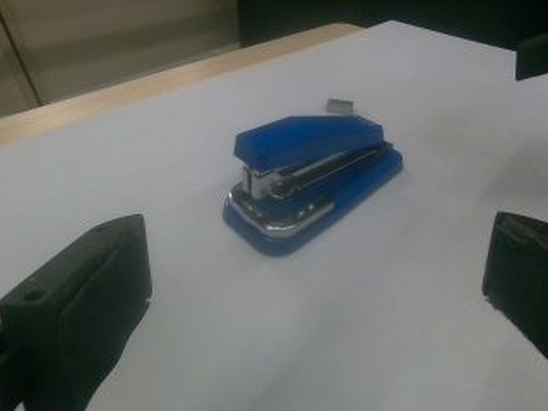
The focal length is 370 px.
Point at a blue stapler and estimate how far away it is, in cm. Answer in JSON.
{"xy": [317, 160], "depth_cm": 22.2}
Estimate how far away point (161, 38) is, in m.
1.494
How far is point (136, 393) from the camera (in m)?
0.156
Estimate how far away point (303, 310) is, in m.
0.187
